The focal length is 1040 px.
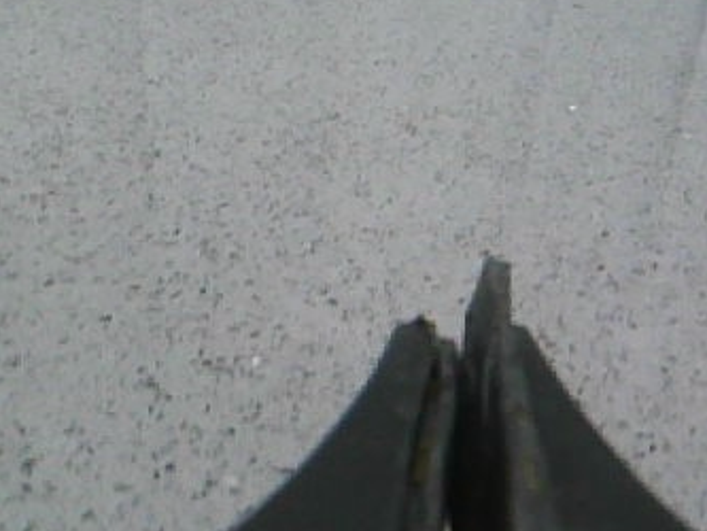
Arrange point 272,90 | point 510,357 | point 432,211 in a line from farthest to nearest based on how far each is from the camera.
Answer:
point 272,90, point 432,211, point 510,357

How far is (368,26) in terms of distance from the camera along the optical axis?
0.45m

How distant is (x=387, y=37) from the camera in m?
0.44

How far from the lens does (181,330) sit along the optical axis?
0.26 meters

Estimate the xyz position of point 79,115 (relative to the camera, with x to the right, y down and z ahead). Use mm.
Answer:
(-90, -50, 354)

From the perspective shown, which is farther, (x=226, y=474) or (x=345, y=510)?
(x=226, y=474)

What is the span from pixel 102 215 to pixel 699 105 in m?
0.24

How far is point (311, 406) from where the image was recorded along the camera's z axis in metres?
0.24

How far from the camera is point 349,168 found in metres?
0.34

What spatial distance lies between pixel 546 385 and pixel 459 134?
26.7 centimetres

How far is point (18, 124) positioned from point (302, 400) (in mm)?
163

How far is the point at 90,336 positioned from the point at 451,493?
0.16 metres

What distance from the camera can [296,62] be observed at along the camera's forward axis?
408mm

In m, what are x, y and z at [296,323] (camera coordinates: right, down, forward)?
(-0.014, 0.014, 0.263)

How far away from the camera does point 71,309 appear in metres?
0.26

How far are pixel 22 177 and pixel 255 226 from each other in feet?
0.24

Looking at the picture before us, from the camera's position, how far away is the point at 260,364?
248mm

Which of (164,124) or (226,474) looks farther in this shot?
(164,124)

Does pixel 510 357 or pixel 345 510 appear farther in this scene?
pixel 510 357

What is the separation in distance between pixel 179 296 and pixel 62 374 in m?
0.04

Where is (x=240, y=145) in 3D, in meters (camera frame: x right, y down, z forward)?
(-0.037, -0.039, 0.344)

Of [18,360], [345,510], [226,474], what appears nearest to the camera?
[345,510]

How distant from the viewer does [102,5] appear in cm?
44.9
